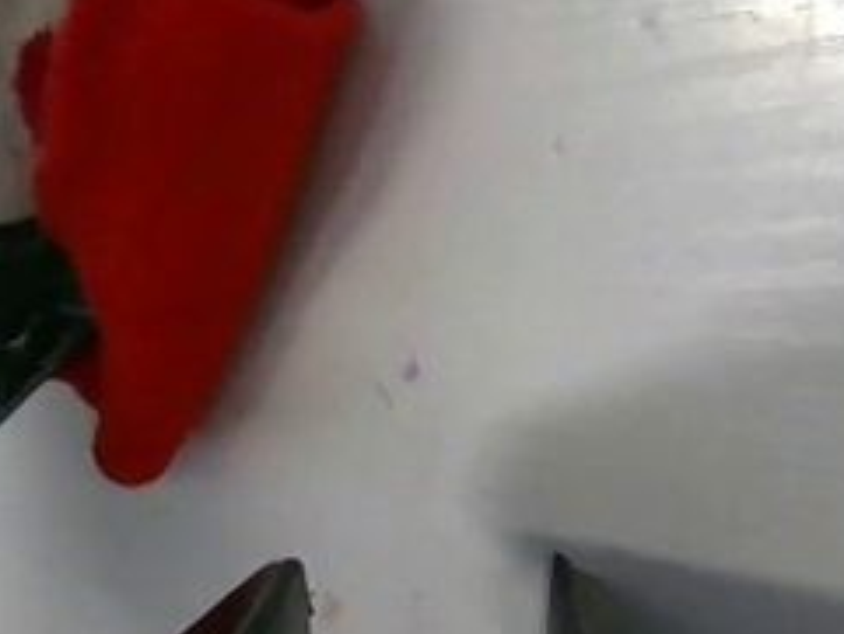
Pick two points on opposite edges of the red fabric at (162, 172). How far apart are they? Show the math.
Physical span ≈ 3.3 cm
Edge pixels: (29, 124), (286, 217)
Span in pixels = √((286 - 29)² + (217 - 124)²) = 273 px
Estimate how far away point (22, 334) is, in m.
0.187
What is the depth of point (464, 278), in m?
0.155
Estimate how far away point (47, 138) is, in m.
0.165
